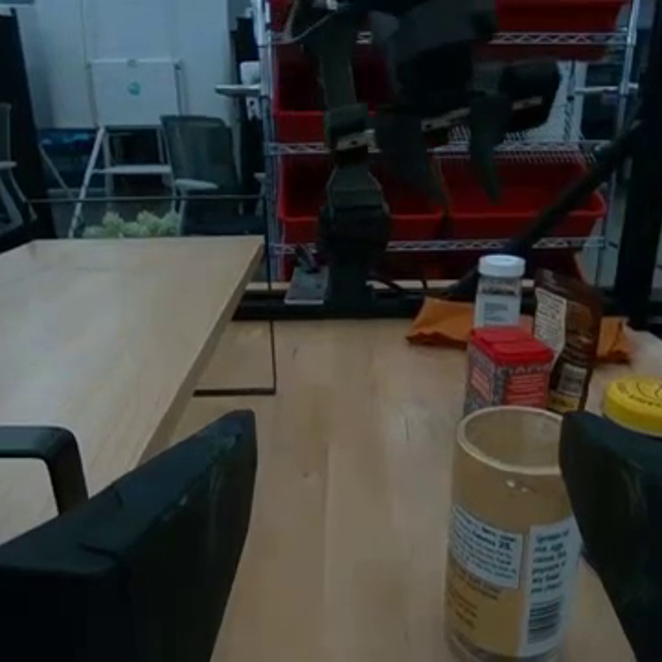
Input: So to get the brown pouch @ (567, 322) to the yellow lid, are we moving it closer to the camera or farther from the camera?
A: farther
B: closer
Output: B
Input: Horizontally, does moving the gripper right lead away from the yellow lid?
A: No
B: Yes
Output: A
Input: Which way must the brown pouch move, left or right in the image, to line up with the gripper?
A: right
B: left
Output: B
